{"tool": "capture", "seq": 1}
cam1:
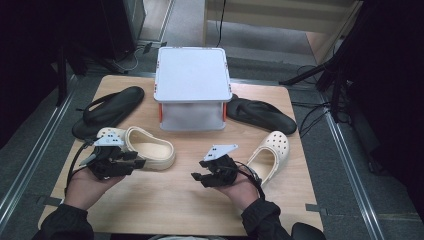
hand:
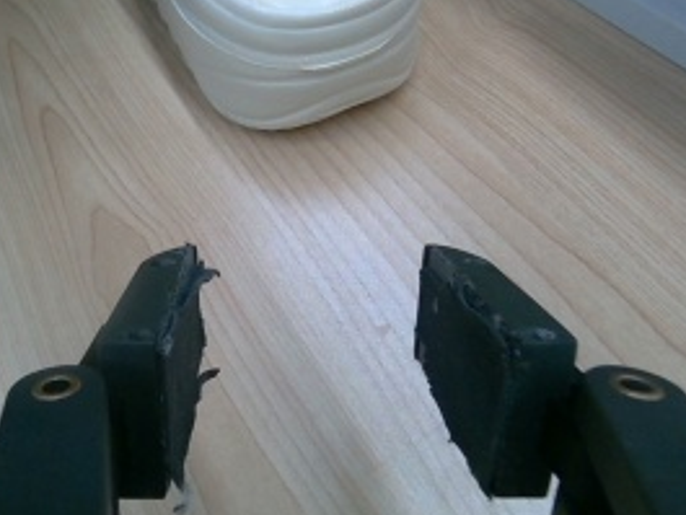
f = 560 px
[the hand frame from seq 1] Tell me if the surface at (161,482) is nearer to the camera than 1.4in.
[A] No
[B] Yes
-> A
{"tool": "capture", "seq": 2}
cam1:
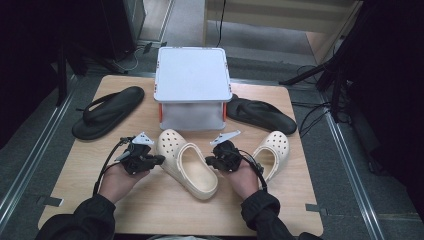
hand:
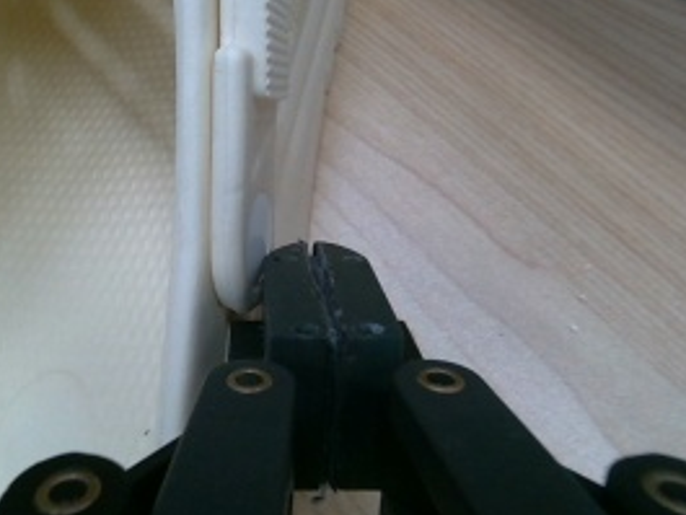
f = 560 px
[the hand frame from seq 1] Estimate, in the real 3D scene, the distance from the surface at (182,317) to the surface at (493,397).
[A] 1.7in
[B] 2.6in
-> A
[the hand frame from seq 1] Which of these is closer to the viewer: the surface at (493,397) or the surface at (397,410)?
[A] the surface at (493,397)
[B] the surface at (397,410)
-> A
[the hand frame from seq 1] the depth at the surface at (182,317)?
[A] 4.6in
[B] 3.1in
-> B
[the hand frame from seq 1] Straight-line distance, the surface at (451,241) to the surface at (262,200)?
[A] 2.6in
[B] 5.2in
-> A
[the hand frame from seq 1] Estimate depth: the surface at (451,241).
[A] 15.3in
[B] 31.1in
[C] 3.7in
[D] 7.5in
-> D
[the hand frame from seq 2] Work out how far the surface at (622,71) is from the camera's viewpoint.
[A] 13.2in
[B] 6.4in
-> B
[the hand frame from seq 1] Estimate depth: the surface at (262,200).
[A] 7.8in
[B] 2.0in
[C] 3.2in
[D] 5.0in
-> A
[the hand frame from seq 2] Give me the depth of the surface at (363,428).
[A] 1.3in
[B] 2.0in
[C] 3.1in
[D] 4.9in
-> C
